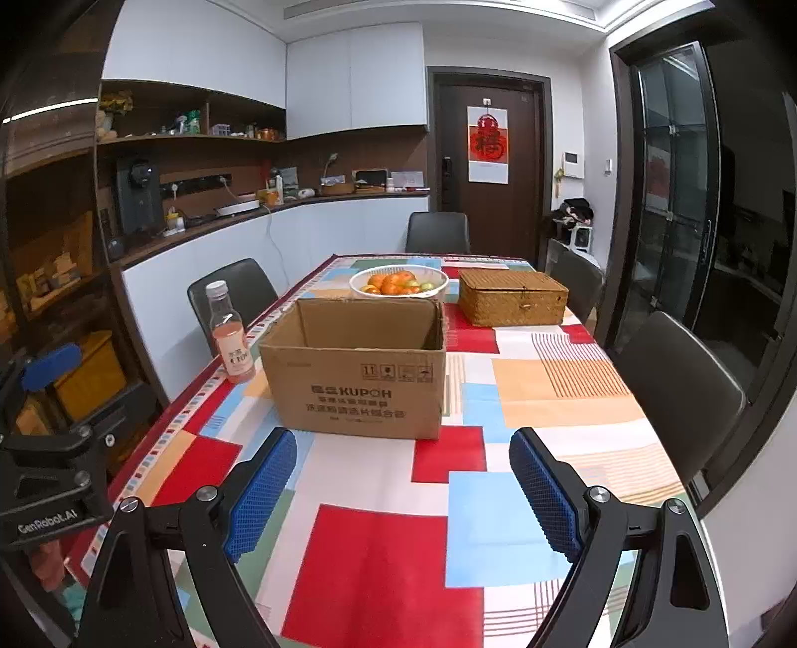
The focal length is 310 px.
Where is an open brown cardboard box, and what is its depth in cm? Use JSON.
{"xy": [356, 372], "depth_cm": 35.8}
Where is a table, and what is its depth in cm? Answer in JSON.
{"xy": [379, 564], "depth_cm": 26.1}
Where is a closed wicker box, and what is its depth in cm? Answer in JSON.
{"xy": [513, 298], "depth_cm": 67.5}
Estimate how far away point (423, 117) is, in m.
1.641
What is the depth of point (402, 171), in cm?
210.4
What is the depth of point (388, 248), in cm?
214.9
